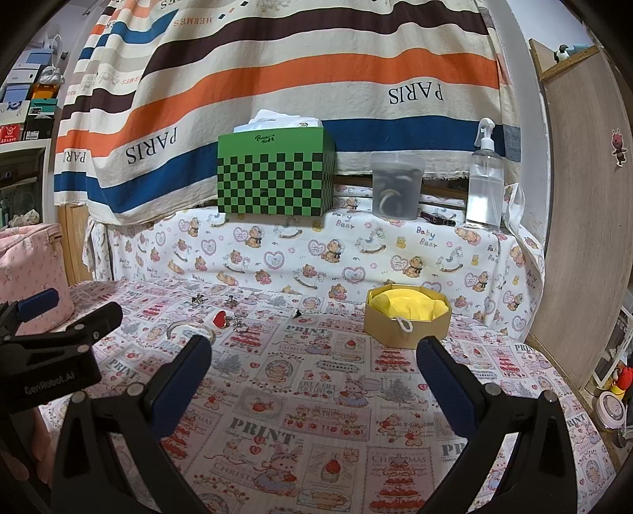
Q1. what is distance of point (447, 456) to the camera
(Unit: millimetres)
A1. 125 mm

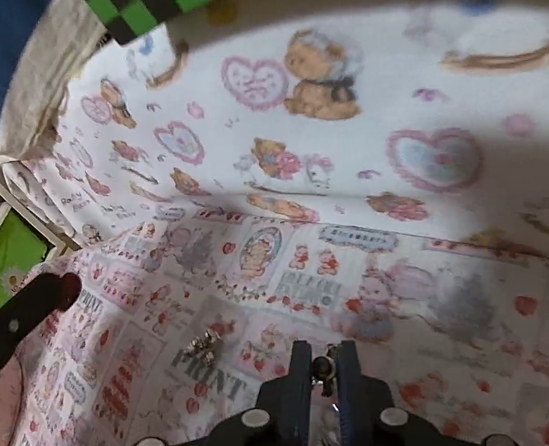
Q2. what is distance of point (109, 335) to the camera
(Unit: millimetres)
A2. 227 mm

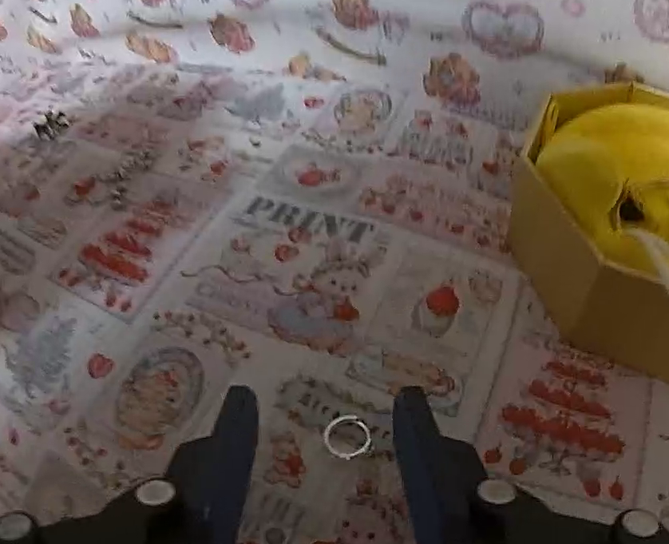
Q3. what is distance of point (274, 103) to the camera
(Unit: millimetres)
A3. 245 mm

